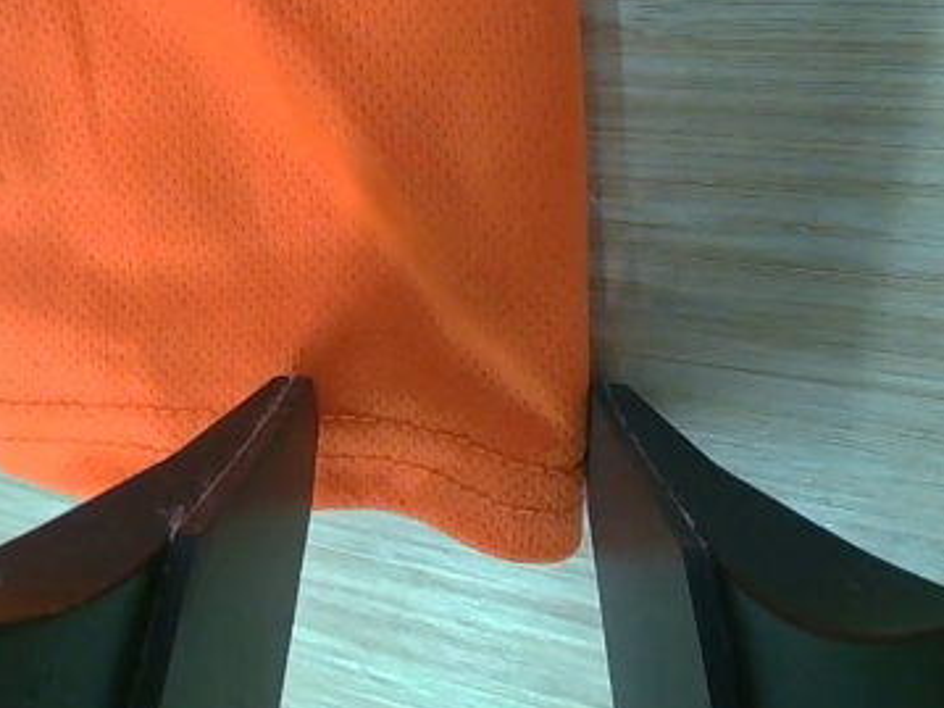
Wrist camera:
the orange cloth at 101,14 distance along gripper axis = 3.3 cm
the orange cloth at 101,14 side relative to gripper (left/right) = left
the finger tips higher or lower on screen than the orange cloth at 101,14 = lower
